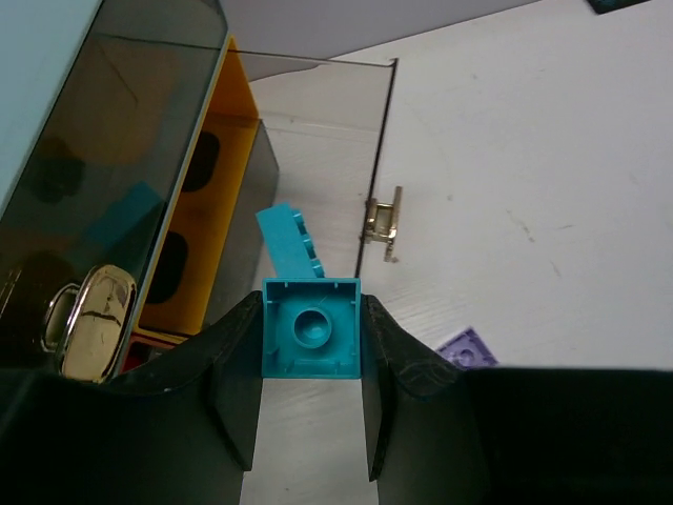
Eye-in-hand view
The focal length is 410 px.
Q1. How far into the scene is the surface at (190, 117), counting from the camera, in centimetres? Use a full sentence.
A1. The z-distance from the camera to the surface at (190, 117) is 19.2 cm.

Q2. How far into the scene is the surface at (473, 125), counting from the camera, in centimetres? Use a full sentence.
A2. The z-distance from the camera to the surface at (473, 125) is 37.1 cm.

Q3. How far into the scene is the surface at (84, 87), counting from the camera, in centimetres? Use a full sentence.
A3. The z-distance from the camera to the surface at (84, 87) is 12.6 cm.

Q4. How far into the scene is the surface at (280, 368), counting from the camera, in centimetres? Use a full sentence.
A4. The z-distance from the camera to the surface at (280, 368) is 13.9 cm.

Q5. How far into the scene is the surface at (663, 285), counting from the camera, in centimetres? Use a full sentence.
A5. The z-distance from the camera to the surface at (663, 285) is 31.5 cm.

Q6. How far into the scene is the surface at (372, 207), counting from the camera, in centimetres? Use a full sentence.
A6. The z-distance from the camera to the surface at (372, 207) is 21.0 cm.

